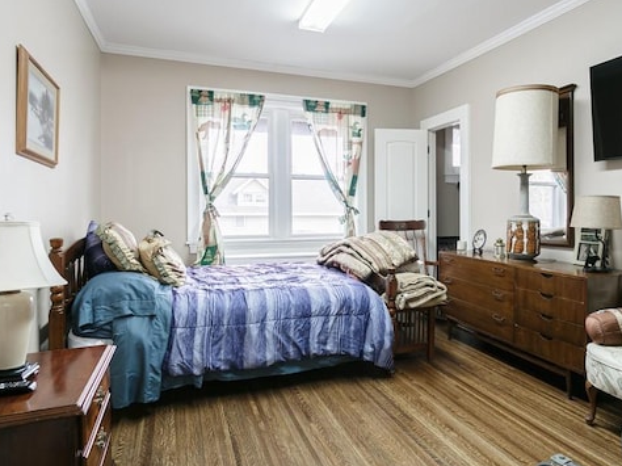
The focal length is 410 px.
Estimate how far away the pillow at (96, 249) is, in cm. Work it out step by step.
Edges: (91, 221), (106, 272)
Physical size ≈ 33.1 cm
Size in pixels = sqrt((106 - 91)^2 + (272 - 221)^2) = 53 px
Depth = focal length * physical size / size in pixels = 410 * 33.1 / 53 = 256.1 cm
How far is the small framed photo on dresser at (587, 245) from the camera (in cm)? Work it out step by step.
Edges: (583, 228), (583, 264)
Physical size ≈ 24.6 cm
Size in pixels = 264 - 228 = 36 px
Depth = focal length * physical size / size in pixels = 410 * 24.6 / 36 = 280.2 cm
